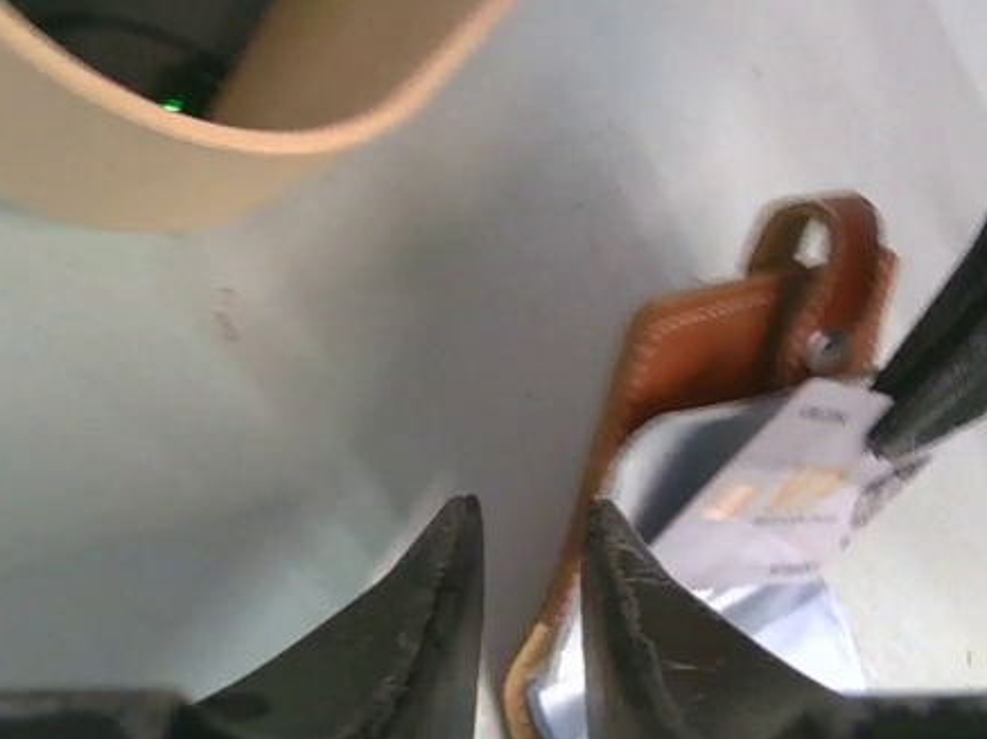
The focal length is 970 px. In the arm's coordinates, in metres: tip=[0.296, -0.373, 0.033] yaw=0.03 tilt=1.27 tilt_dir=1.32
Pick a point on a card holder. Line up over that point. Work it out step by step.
Card holder: pixel (730, 340)
Spot straight below the gripper: (435, 534)
Gap right in the image ≈ 0.025 m
Gap up in the image ≈ 0.029 m
Image right, in the arm's axes = (cos(yaw), sin(yaw)) = (cos(0.03), sin(0.03)) = (1.000, 0.030)
Image up, in the arm's axes = (-sin(yaw), cos(yaw)) = (-0.030, 1.000)
Move = gap right × image right + gap up × image up = 0.025 × (1.000, 0.030) + 0.029 × (-0.030, 1.000) = (0.024, 0.030) m
Target = tip + move = (0.296, -0.373) + (0.024, 0.030) = (0.320, -0.343) m
Length of the move = √(0.024² + 0.030²) = 0.038 m
Already lined up (within 0.02 m)? 0.038 ≥ 0.02, so no
